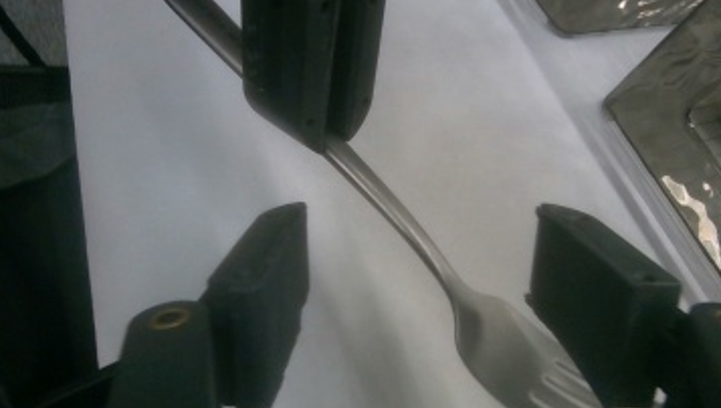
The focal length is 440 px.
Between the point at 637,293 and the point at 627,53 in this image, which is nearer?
the point at 637,293

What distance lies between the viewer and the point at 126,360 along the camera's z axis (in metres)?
0.06

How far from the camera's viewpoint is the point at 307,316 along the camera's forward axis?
0.489 feet

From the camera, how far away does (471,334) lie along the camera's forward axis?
0.16m

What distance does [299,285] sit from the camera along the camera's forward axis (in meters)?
0.09

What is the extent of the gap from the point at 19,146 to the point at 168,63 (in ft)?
0.33

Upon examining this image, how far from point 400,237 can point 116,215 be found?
100mm

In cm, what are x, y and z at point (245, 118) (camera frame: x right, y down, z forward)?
(-4.6, -3.5, 18.0)

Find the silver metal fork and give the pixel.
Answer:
[398, 221]

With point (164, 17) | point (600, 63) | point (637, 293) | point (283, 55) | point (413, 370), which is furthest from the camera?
point (600, 63)

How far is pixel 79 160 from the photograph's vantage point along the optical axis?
0.518 feet

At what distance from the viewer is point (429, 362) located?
0.15m

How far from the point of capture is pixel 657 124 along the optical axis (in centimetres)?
20.3

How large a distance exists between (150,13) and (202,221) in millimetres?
104

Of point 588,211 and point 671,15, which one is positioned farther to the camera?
point 671,15

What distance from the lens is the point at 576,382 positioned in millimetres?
151

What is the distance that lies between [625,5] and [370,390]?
249 millimetres

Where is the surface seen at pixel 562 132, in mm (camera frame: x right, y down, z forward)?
(102, -36, 216)
